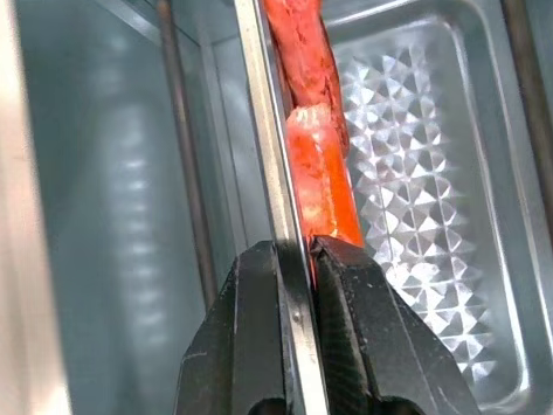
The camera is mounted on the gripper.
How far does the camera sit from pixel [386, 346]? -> 65 mm
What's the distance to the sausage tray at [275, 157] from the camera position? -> 95 mm
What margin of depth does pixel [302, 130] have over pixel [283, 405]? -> 50 mm
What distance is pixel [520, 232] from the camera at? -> 283 mm
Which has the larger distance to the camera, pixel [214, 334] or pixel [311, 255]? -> pixel [311, 255]
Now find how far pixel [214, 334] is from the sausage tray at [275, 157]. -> 41 mm
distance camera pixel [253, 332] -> 67 mm
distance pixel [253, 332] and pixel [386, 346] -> 19 mm
